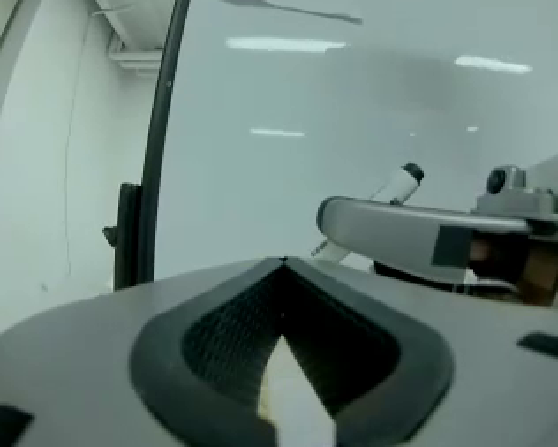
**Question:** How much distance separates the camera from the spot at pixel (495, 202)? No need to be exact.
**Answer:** roughly 15 centimetres

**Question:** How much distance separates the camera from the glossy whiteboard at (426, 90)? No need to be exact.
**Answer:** roughly 28 centimetres

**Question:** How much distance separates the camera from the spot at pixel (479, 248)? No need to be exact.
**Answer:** roughly 11 centimetres

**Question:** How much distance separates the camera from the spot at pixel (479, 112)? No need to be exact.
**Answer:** roughly 29 centimetres

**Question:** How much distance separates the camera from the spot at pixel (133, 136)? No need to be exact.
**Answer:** roughly 265 centimetres

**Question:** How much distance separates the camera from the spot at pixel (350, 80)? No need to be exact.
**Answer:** roughly 27 centimetres

